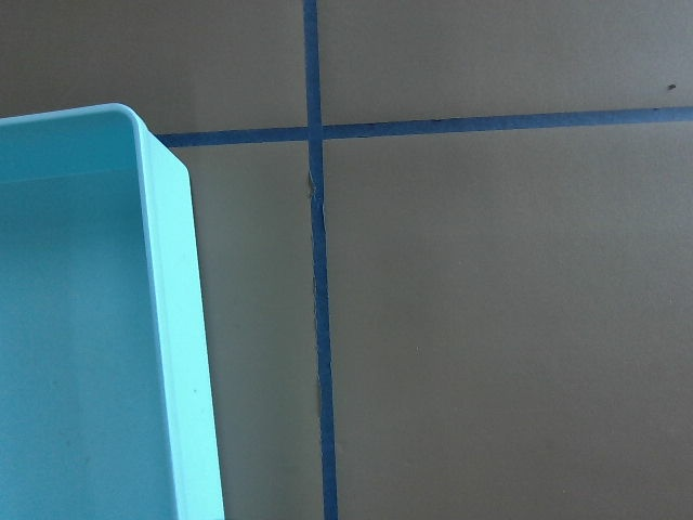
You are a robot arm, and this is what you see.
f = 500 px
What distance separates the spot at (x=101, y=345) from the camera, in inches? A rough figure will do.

14

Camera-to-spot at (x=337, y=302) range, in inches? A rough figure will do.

14

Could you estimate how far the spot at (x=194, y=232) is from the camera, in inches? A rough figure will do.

14

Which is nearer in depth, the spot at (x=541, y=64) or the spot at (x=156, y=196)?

spot at (x=156, y=196)

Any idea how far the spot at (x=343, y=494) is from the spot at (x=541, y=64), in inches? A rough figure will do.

14

